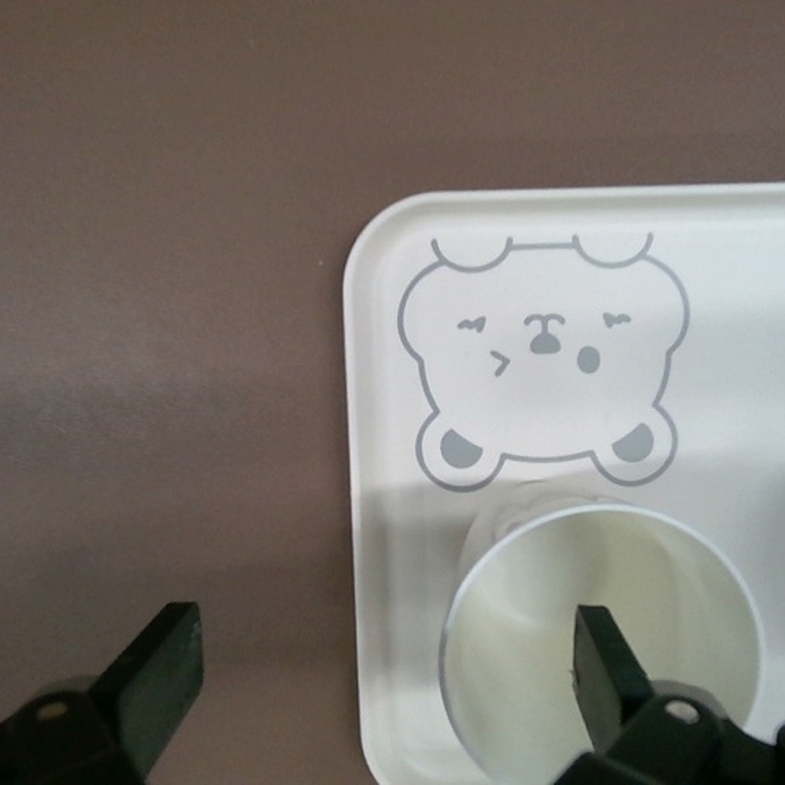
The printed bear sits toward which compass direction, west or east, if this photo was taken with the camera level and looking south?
West.
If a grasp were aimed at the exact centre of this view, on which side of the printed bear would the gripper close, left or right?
Left.
